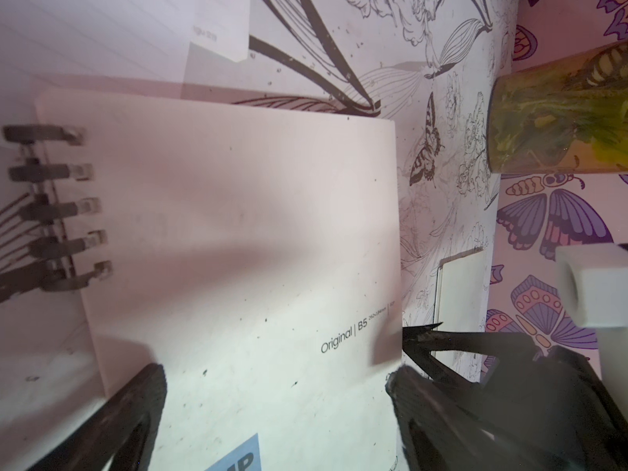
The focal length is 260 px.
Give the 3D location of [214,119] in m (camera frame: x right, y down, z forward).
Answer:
(-0.038, -0.041, 0.095)

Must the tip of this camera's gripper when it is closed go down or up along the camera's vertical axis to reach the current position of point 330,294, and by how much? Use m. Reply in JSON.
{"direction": "up", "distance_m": 0.019}

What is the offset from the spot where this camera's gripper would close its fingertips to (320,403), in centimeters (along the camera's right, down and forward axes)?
(1.4, 4.1, 5.9)

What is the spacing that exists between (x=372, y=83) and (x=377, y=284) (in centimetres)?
12.7

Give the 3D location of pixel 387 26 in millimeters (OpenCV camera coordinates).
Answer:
(50, -138, 192)

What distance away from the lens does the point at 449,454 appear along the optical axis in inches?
3.20

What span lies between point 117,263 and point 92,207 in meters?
0.018

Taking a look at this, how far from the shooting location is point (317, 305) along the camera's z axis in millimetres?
142

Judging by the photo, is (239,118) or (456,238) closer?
(239,118)

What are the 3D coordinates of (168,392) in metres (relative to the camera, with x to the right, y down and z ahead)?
(-0.056, 0.056, 0.095)

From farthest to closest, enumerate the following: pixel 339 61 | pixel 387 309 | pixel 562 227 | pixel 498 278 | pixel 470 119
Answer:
pixel 498 278, pixel 562 227, pixel 470 119, pixel 387 309, pixel 339 61

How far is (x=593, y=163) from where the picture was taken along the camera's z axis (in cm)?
41.0

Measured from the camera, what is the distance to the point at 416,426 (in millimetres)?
93

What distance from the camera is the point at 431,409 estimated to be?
0.085 m

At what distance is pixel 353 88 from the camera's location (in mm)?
170

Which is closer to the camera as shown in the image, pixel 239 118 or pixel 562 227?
pixel 239 118

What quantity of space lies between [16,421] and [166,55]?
118mm

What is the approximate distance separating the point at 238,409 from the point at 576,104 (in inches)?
20.09

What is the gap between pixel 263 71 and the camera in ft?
0.383

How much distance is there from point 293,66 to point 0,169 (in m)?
0.119

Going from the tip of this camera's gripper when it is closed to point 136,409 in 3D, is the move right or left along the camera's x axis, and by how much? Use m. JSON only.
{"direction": "left", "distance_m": 0.036}

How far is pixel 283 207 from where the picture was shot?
12.0 centimetres

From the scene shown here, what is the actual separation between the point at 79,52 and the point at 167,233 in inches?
2.20

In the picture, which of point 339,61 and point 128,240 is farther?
point 339,61

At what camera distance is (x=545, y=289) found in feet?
1.795

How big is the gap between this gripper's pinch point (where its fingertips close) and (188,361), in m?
0.038

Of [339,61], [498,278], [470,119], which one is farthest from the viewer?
[498,278]
